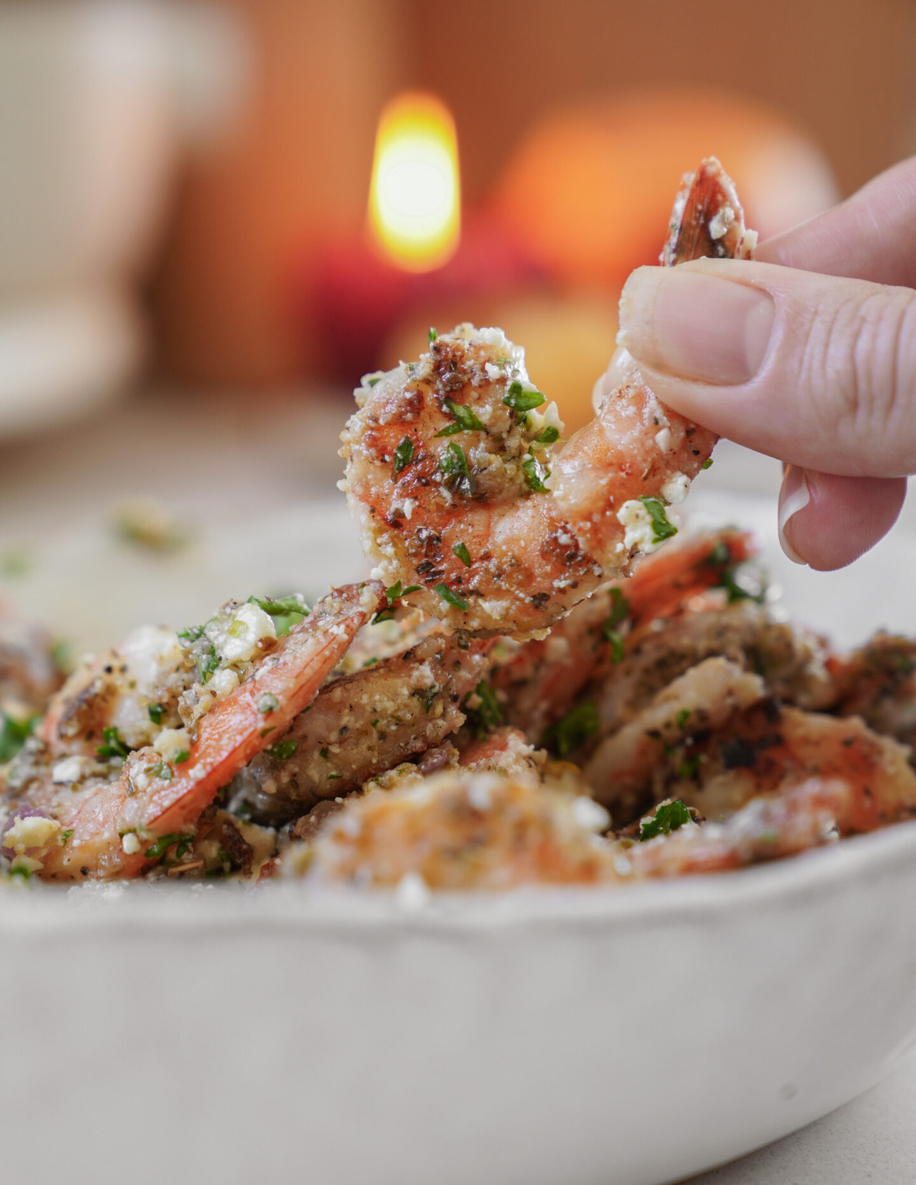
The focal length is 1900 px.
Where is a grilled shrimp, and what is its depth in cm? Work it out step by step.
Pixel: (509, 475)
Edge pixels: (388, 582), (747, 248)
Size in pixels = √((747 − 388)² + (582 − 248)²) = 490 px
Actual size ≈ 4.9 cm
Distance = focal length × actual size / size in pixels = 1900 × 4.9 / 490 = 19.0 cm
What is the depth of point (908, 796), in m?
0.216
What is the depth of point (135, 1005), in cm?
14.7
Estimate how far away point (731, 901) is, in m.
0.145
